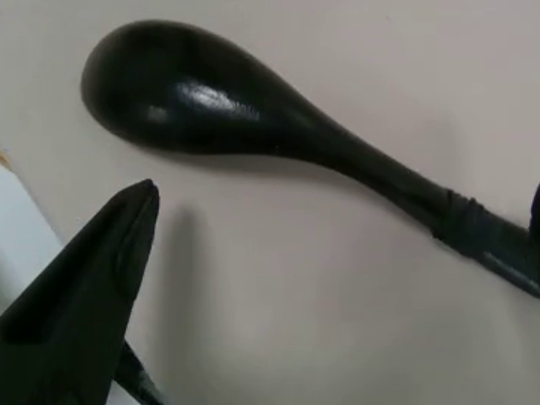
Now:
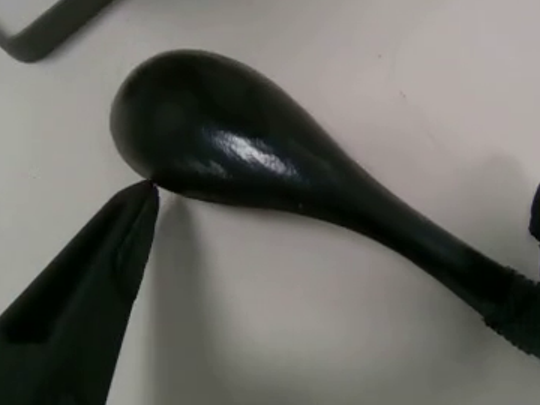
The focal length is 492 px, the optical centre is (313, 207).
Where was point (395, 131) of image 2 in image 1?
[377, 43]
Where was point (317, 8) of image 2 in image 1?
out of view
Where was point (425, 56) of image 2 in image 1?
out of view
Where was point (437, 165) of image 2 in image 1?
[406, 75]
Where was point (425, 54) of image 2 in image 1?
out of view
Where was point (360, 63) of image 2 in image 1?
out of view
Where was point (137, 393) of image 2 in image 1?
hidden
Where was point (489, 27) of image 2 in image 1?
out of view
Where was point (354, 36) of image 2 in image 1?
out of view
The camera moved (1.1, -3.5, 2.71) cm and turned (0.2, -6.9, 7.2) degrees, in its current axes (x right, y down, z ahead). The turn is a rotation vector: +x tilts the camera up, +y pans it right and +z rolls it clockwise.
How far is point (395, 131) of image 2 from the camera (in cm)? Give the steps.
In image 1: (377, 43)
Lens distortion: small
Without the rotation = (377, 43) rotated by (-0.2, 6.9, -7.2) degrees = (417, 31)
Disparity in y = 31 - 131 = -100 px
Pixels from centre = 31 - 207 = -176 px
Depth = (focal length · move down - pixels from centre · move ahead) / disparity = (492 · (-3.5) - (-176) · 2.71) / (-100) = (-1722 - (-476.96)) / (-100) = -1245.04 / (-100) = 12.5 cm
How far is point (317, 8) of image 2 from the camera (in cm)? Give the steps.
In image 1: out of view, so can't triangulate
Depth ≈ 13.2 cm
